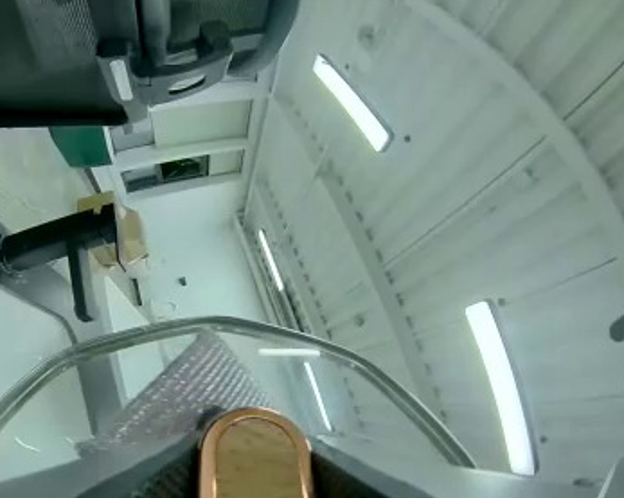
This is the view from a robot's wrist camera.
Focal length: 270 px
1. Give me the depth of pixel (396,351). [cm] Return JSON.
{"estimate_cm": 255.0}
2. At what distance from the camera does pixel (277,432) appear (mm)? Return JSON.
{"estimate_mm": 88}
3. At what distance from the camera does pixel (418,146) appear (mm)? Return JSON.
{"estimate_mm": 2166}
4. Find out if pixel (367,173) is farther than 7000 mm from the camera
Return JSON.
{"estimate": false}
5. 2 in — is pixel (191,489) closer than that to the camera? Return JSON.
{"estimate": false}
